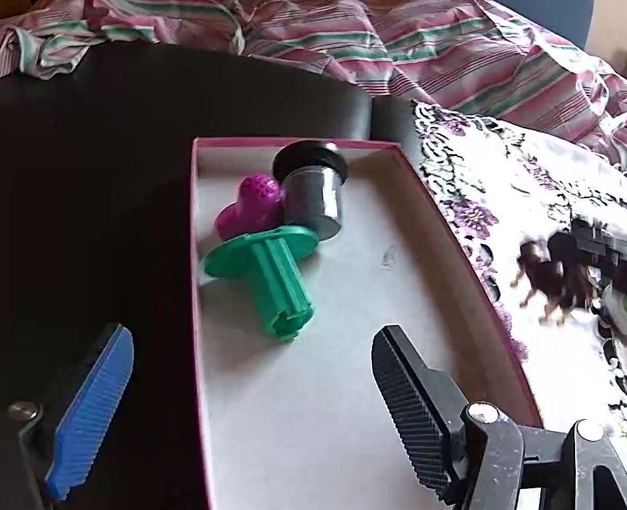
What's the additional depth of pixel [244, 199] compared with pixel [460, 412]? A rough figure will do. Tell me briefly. 19 cm, approximately.
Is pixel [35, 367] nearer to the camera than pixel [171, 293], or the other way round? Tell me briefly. Pixel [35, 367] sits closer.
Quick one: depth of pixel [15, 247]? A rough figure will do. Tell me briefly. The depth is 24 cm.
